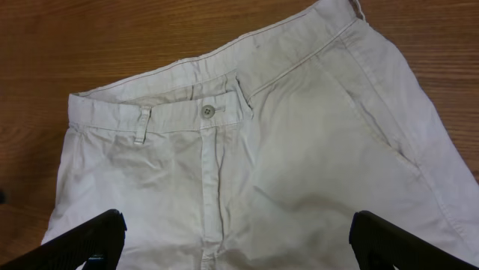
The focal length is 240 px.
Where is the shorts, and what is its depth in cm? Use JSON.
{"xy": [278, 134], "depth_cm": 28.4}
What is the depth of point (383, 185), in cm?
24.4
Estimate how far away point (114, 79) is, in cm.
36.9
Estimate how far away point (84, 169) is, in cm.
33.7
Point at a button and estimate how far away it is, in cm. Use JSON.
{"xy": [206, 109], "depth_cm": 31.2}
